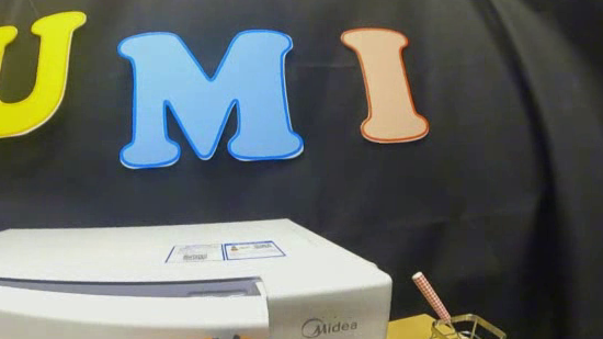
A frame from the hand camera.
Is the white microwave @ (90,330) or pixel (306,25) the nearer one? the white microwave @ (90,330)
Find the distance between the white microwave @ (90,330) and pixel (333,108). approx. 61.2 centimetres
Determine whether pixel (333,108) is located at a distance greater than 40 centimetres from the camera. yes
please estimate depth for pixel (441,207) approx. 67.2 centimetres
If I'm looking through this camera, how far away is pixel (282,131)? approx. 64.8 centimetres
